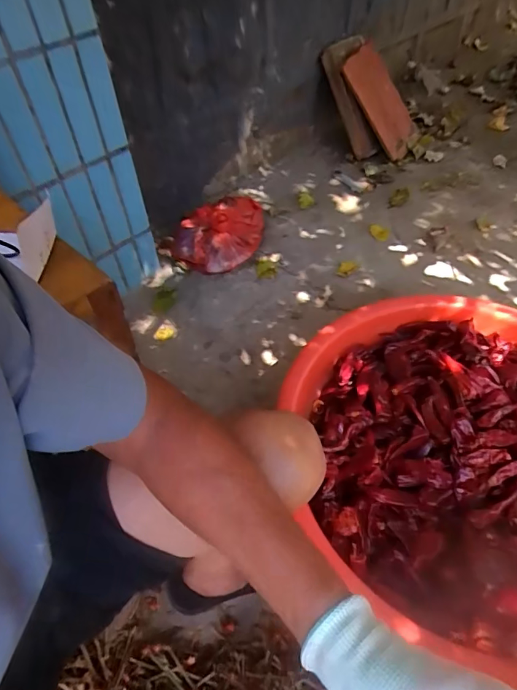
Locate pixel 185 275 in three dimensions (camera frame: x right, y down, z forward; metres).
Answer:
(-0.200, -0.190, 1.167)

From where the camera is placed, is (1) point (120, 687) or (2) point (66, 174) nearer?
(1) point (120, 687)

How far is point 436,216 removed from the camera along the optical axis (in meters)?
1.25

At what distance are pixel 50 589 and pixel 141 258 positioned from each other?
0.84 m

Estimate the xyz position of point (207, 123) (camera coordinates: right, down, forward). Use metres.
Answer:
(-0.147, -0.636, 1.233)

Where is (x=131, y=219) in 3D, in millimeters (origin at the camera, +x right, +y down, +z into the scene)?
(-300, -295, 1014)

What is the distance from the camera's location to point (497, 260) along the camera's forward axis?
1.14 meters

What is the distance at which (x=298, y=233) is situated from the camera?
4.040 feet

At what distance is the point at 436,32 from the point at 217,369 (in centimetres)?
156.1

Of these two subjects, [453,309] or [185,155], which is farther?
[185,155]

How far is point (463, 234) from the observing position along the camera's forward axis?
1.18 metres

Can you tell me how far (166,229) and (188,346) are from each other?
405 mm

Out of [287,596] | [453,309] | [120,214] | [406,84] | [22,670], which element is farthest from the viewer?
[406,84]

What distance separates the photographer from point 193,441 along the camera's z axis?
0.32 meters

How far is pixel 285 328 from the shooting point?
104.5 cm

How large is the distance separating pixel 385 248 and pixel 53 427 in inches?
41.84

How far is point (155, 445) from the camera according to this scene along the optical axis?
329mm

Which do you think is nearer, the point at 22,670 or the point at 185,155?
the point at 22,670

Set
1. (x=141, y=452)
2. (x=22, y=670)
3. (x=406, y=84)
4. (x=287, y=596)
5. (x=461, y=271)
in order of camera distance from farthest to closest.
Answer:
(x=406, y=84), (x=461, y=271), (x=22, y=670), (x=141, y=452), (x=287, y=596)

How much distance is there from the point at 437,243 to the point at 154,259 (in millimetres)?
755

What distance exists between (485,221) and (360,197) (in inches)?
14.14

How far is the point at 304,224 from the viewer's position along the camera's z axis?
1259 millimetres

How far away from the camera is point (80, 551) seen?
39.3cm
